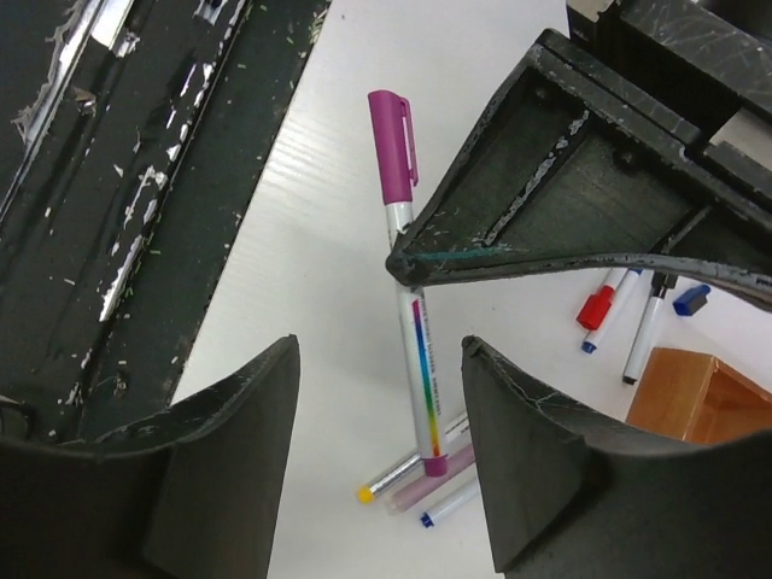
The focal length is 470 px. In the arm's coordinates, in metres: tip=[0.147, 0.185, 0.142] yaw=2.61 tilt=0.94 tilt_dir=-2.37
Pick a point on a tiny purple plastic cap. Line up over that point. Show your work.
Tiny purple plastic cap: pixel (390, 109)
Where the gripper would land: (301, 319)
Offset right in the image ≈ 0.009 m
Offset up in the image ≈ 0.082 m
Image right, in the arm's axes = (cos(yaw), sin(yaw)) = (cos(2.61), sin(2.61)) = (-0.862, 0.507)
Image up, in the arm's axes = (-sin(yaw), cos(yaw)) = (-0.507, -0.862)
Move = offset right × image right + offset up × image up = 0.009 × (-0.862, 0.507) + 0.082 × (-0.507, -0.862) = (-0.049, -0.066) m
Goal = tip + move = (0.147, 0.185) + (-0.049, -0.066) = (0.098, 0.119) m
Distance to move = √((-0.049)² + (-0.066)²) = 0.082 m
Lined up before moving (within 0.02 m)? 0.082 ≥ 0.02, so no
